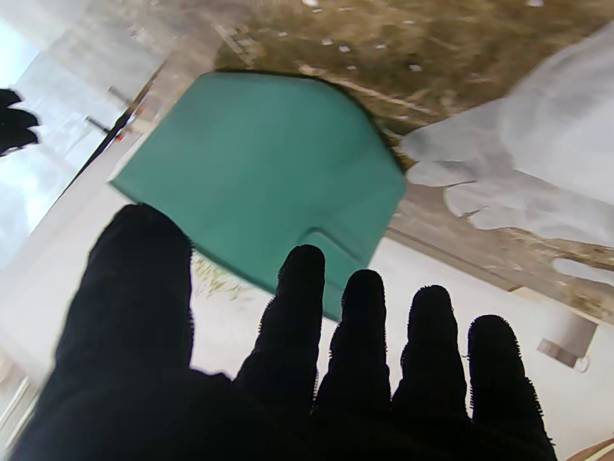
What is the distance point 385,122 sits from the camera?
0.854ft

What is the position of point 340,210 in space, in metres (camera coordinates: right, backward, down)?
(0.026, -0.259, -0.014)

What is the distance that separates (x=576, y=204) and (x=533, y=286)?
0.788 ft

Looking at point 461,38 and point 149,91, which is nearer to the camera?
point 461,38

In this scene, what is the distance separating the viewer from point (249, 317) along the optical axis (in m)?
0.687

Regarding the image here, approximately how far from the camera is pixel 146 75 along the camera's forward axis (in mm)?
494

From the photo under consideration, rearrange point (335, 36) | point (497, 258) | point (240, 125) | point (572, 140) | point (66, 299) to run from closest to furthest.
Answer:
1. point (572, 140)
2. point (335, 36)
3. point (240, 125)
4. point (497, 258)
5. point (66, 299)

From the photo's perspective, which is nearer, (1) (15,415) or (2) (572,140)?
(2) (572,140)

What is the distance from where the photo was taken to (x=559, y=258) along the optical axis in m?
0.297

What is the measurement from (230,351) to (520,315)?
1.661 feet

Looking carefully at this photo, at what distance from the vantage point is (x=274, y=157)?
23.4 centimetres

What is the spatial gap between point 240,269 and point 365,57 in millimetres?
148

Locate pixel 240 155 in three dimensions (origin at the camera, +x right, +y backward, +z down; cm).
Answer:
(-4.5, -24.8, -5.2)

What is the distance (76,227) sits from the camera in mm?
1019

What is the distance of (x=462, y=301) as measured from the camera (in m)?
0.528

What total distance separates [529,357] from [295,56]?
484mm

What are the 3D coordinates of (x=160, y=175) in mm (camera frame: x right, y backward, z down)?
(-115, -286, -44)

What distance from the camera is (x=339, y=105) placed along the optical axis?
25.0cm

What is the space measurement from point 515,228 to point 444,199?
2.61 inches

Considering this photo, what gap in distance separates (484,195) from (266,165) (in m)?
0.170

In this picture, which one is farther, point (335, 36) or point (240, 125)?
point (240, 125)

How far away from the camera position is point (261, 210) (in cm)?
22.5

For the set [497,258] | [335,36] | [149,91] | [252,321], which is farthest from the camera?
[252,321]
